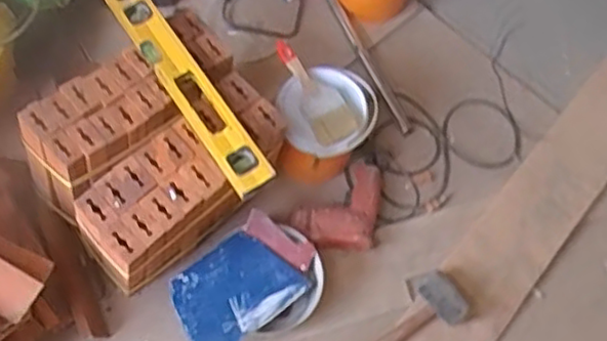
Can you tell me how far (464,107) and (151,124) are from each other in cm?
66.3

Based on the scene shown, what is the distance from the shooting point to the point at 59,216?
45.41 inches

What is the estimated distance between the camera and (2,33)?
120.7 cm

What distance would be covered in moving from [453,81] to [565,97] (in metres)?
0.225

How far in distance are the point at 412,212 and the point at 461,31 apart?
447mm

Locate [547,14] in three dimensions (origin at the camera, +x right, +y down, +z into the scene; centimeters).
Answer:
(53.2, -34.1, 156.1)

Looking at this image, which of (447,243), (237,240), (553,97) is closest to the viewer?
(237,240)

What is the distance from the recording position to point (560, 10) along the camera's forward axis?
1.572 metres

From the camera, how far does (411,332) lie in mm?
1183

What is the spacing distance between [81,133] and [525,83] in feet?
2.977

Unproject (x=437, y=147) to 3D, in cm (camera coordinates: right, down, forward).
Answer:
(26.1, -4.4, 137.8)

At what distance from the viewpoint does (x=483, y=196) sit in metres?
1.334

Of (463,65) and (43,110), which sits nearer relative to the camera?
(43,110)

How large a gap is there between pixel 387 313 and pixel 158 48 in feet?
1.928

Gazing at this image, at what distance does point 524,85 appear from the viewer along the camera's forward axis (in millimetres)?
1455

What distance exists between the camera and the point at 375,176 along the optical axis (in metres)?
1.316

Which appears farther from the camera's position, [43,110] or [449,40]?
[449,40]

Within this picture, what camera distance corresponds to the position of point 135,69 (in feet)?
3.586

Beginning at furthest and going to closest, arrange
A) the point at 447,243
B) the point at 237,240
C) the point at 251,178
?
the point at 447,243 > the point at 237,240 > the point at 251,178

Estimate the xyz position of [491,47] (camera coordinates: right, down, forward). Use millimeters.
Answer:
(395, -259, 1495)

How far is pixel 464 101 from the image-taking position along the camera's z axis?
1.427 metres

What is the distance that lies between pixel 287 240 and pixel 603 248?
603 millimetres
